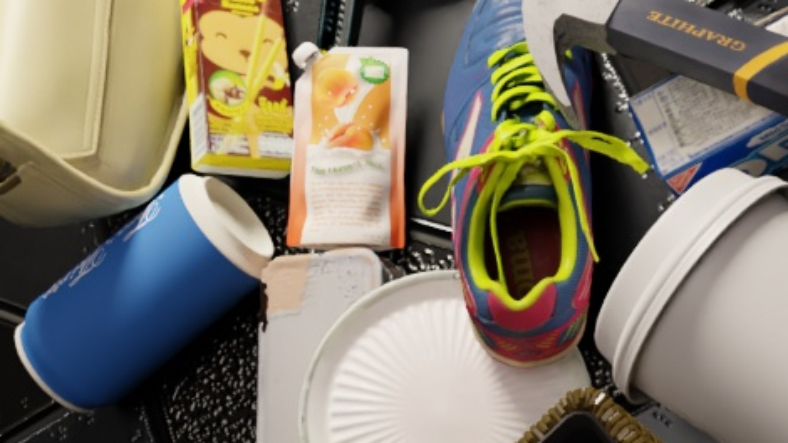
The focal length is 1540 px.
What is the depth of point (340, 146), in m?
0.889
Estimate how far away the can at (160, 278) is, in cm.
91.9
